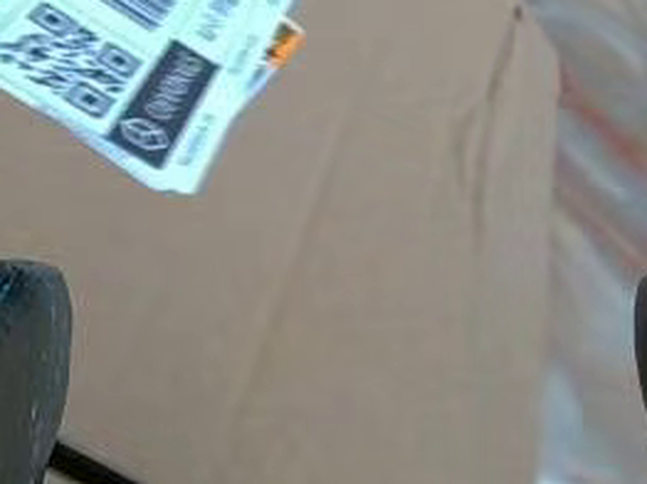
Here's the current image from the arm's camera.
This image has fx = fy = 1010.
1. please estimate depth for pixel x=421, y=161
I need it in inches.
8.2 inches, roughly.
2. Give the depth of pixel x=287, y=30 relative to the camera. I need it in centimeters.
It's 21.2 centimeters away.
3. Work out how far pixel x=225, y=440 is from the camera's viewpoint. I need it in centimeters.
The depth is 13.2 centimeters.
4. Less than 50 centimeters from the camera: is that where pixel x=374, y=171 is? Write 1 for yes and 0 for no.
1
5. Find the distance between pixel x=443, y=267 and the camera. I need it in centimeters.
Estimated at 18.8 centimeters.
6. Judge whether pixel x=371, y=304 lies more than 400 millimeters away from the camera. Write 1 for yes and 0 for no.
0
